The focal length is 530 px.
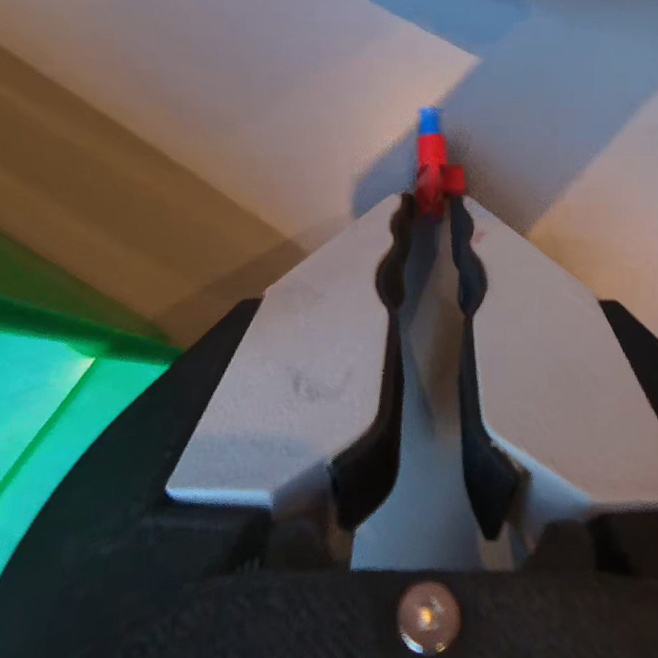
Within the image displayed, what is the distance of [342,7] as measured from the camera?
15.2 centimetres

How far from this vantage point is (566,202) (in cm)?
15.3

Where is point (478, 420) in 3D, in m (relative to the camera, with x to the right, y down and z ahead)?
(0.021, 0.012, 0.073)

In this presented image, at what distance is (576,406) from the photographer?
0.236 feet

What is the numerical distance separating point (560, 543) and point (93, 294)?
0.126 meters

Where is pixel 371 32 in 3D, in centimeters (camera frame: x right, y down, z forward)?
(1.3, -9.2, 15.3)

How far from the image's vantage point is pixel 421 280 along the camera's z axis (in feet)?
0.508

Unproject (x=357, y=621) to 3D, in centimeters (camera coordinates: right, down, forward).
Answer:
(0.4, 2.7, 5.5)

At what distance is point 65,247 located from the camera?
15.6cm

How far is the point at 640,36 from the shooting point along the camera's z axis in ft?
0.494

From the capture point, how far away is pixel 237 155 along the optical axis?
0.155 meters

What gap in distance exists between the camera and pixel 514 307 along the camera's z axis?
8.9 cm

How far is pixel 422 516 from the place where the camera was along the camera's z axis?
156 millimetres
